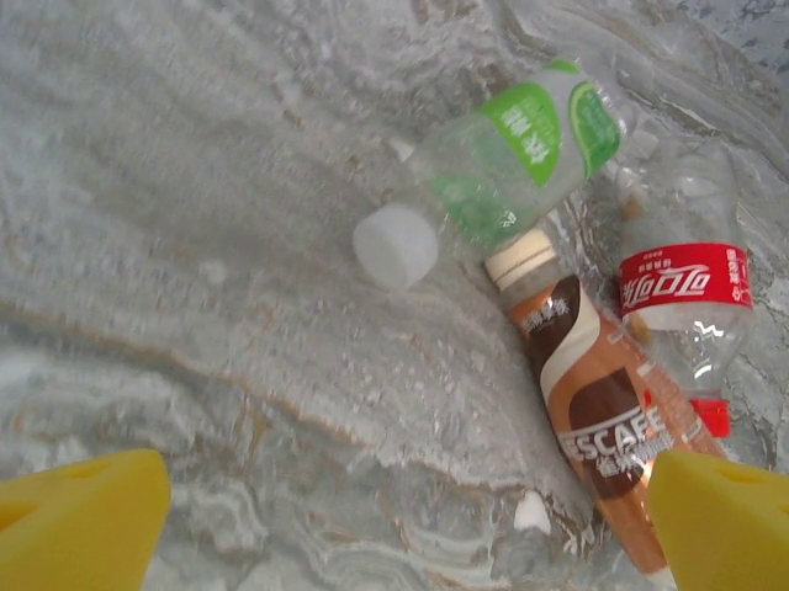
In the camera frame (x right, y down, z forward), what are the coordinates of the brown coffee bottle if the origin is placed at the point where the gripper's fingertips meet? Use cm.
[8.9, 1.3, 10.6]
